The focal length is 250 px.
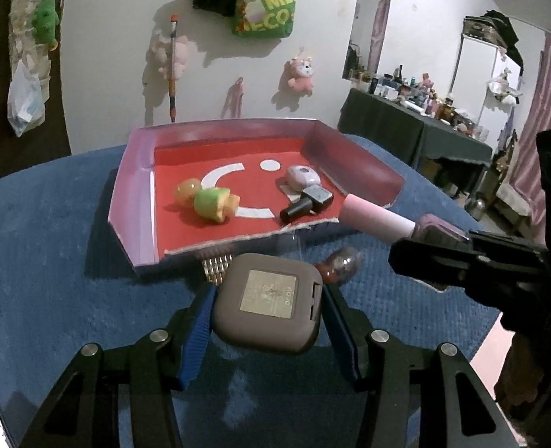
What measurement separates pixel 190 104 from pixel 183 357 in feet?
4.757

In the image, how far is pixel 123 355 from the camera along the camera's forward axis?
64mm

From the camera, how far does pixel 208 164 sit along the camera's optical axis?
36.8 centimetres

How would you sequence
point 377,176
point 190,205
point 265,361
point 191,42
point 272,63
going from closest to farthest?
point 265,361 → point 190,205 → point 377,176 → point 191,42 → point 272,63

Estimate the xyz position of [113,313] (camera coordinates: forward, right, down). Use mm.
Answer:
(162, -134, 75)

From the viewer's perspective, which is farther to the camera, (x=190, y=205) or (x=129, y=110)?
(x=129, y=110)

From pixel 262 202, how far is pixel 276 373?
209 millimetres

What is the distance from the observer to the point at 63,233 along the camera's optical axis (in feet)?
0.694

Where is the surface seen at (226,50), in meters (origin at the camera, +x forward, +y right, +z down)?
(1.094, -0.261, -0.962)

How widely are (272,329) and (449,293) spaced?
0.252m

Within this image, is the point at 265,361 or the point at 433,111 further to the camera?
the point at 433,111

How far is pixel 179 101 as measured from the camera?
1.198 metres

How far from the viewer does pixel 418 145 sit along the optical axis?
3.582 ft

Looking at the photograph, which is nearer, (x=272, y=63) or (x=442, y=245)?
(x=442, y=245)

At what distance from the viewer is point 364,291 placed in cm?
22.2

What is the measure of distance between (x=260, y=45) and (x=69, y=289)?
57.25 inches

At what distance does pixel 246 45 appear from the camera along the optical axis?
110.7 centimetres

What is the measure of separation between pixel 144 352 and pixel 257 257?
0.071 metres

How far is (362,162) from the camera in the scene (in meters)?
0.340

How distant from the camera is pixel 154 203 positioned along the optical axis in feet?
0.910

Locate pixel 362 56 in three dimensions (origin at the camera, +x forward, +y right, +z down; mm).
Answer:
(1358, 621, -1174)

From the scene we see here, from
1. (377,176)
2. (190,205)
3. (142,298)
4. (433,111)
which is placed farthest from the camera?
(433,111)

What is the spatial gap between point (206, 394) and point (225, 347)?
4.0cm
